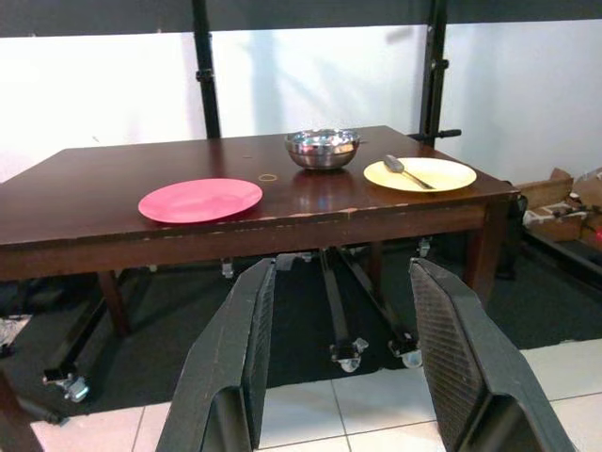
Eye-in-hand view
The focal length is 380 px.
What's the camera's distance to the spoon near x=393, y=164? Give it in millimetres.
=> around 751 mm
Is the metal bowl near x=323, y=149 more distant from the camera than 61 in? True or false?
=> false
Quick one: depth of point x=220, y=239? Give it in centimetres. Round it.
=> around 59 cm
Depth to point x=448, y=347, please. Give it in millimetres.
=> around 81 mm
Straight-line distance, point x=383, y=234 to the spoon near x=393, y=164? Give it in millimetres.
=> around 183 mm
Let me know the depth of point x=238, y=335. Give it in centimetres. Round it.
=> around 7 cm
